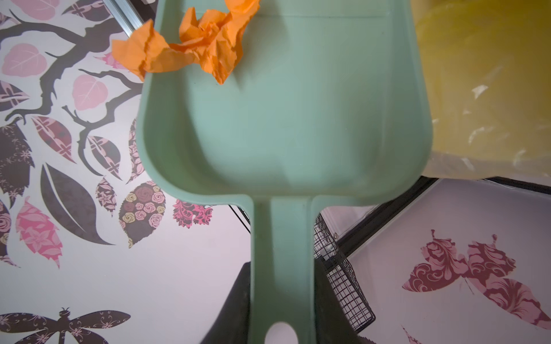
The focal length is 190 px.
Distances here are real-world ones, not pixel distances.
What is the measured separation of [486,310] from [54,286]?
28.89 inches

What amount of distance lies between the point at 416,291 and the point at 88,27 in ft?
2.334

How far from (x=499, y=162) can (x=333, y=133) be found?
0.283 ft

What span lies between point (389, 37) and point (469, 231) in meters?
0.451

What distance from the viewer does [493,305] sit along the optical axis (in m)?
0.294

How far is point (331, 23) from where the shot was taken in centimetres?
13.1

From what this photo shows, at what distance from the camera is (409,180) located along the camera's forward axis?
8.1 cm

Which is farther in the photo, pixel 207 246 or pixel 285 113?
pixel 207 246

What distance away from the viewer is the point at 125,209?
0.366m

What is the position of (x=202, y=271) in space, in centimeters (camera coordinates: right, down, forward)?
(-16.6, 22.0, 42.3)

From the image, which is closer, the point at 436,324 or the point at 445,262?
the point at 436,324

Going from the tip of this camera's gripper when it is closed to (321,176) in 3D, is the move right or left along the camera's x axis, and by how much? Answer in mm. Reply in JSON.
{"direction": "right", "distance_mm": 28}

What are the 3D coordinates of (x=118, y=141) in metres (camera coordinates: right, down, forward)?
(-0.287, -0.040, 0.346)

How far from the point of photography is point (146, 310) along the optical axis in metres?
0.405

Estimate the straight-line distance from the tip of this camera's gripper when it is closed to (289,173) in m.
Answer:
0.053

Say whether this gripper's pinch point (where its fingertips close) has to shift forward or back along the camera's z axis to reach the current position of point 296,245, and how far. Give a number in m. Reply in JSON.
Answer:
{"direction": "back", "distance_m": 0.018}

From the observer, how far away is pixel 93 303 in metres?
0.377

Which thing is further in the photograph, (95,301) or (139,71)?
(95,301)

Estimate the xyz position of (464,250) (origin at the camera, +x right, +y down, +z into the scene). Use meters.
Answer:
(0.354, 0.153, 0.365)

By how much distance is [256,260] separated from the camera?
75 mm

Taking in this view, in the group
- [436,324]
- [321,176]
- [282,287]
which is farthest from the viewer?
[436,324]

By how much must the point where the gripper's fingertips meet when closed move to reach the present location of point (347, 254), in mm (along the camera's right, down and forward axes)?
(174, 157, 380)

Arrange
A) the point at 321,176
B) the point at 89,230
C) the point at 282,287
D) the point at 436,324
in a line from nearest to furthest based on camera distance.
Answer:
the point at 282,287 → the point at 321,176 → the point at 436,324 → the point at 89,230

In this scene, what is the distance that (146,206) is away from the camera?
1.228 ft

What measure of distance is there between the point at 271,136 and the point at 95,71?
385 millimetres

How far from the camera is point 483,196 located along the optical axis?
41.9 centimetres

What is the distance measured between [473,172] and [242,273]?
14.2 cm
